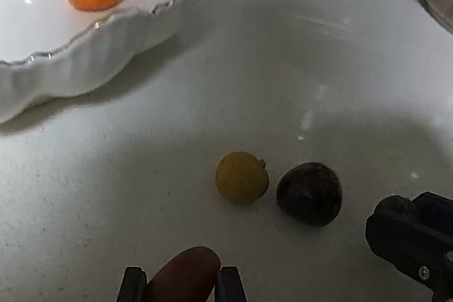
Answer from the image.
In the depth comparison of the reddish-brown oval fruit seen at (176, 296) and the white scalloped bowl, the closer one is the reddish-brown oval fruit.
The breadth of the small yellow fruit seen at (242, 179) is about 0.9 in.
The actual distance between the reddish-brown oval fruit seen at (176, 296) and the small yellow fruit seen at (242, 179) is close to 2.6 in.
